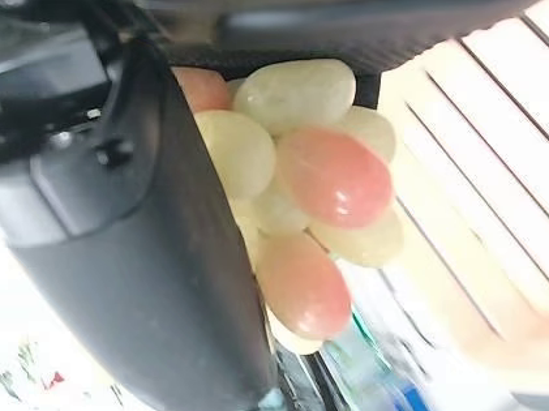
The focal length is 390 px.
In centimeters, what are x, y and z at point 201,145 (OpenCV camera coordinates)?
(-1.2, -1.0, 6.4)

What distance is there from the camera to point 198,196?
0.06 meters

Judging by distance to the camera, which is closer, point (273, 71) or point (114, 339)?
point (114, 339)

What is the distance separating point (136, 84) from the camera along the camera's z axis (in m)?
0.05

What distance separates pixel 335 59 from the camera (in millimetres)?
90

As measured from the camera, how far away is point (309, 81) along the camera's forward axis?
95mm

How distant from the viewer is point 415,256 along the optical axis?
21.92 inches

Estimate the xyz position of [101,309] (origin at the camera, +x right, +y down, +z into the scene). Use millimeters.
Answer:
(-28, 17, 61)

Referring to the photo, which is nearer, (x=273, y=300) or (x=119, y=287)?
(x=119, y=287)

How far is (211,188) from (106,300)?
0.080 ft

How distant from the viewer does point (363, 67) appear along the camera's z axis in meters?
0.10

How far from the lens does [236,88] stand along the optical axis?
3.94 inches

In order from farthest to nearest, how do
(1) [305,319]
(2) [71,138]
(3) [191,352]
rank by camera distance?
(1) [305,319]
(3) [191,352]
(2) [71,138]

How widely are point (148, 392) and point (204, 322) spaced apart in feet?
0.07

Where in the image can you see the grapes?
(305, 179)

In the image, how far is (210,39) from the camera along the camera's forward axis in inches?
2.33

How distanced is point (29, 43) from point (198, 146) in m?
0.03
